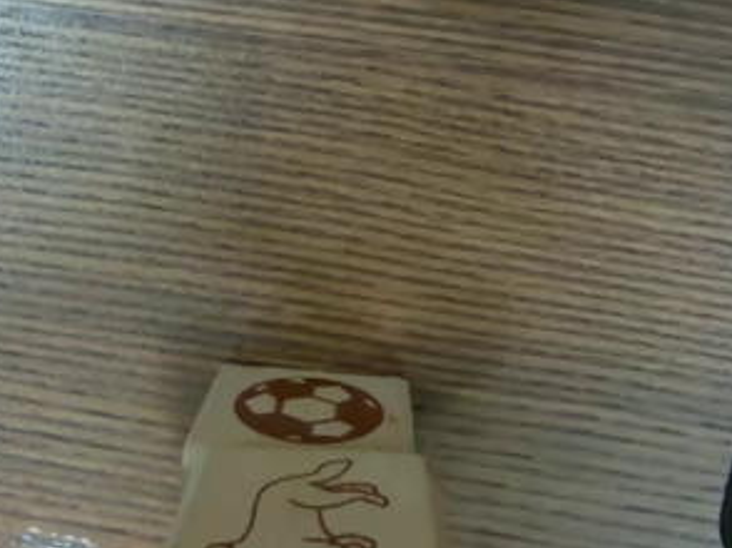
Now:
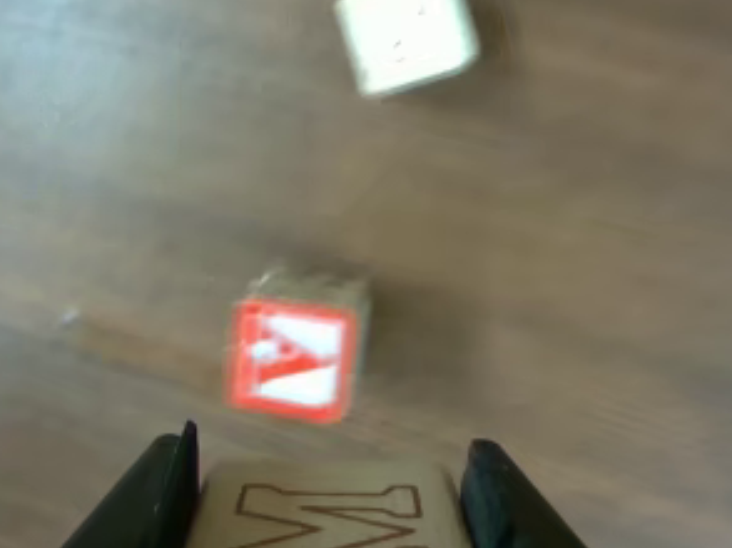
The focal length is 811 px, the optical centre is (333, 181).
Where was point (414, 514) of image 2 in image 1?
moved
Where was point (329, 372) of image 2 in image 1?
out of view
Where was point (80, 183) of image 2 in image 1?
out of view
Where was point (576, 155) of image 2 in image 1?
out of view
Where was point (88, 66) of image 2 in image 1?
out of view
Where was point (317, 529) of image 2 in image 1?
moved
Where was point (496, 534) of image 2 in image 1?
on the gripper
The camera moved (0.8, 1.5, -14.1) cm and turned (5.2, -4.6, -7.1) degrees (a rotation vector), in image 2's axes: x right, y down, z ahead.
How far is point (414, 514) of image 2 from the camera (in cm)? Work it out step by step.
Match in image 1: it moved, so can't triangulate
Estimated depth ≈ 8.5 cm
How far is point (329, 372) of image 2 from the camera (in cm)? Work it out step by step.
Match in image 1: out of view, so can't triangulate
Estimated depth ≈ 21.3 cm
